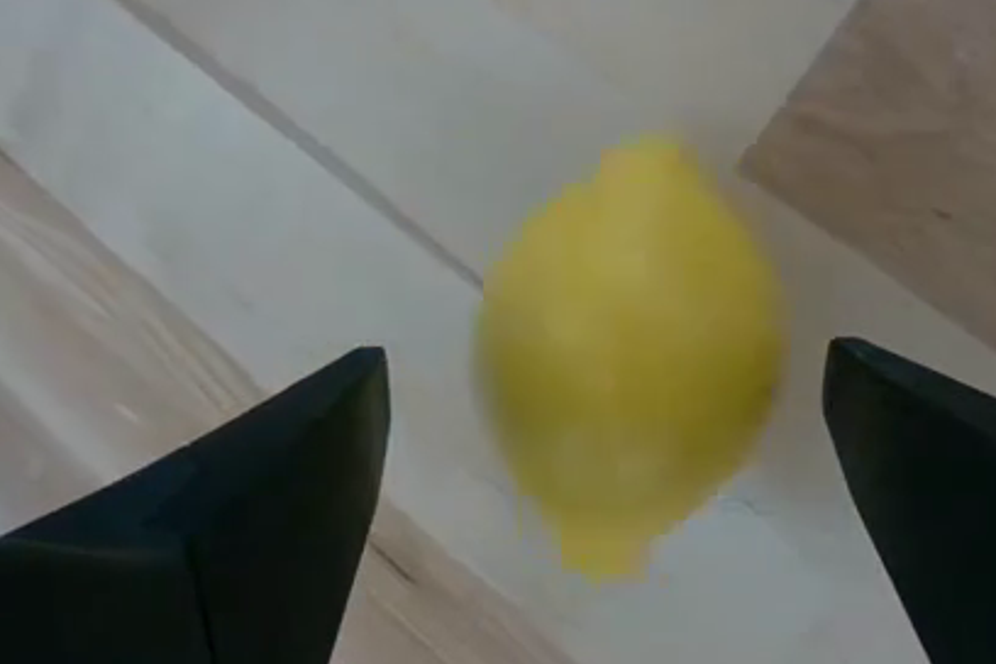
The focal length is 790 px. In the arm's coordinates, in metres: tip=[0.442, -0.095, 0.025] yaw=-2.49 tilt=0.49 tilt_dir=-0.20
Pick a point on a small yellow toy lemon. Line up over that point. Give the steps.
Small yellow toy lemon: pixel (633, 352)
Where the gripper would land: (603, 377)
Error right in the image ≈ 0.004 m
Error up in the image ≈ 0.003 m
Image right, in the arm's axes = (cos(yaw), sin(yaw)) = (cos(-2.49), sin(-2.49)) = (-0.795, -0.606)
Image up, in the arm's axes = (-sin(yaw), cos(yaw)) = (0.606, -0.795)
Move = error right · image right + error up · image up = 0.004 · (-0.795, -0.606) + 0.003 · (0.606, -0.795) = (-0.001, -0.005) m
New position = tip + move = (0.442, -0.095) + (-0.001, -0.005) = (0.441, -0.100) m
Length of the move = √((-0.001)² + (-0.005)²) = 0.005 m
Lined up to begin with (within 0.02 m)? 0.005 < 0.02, so yes
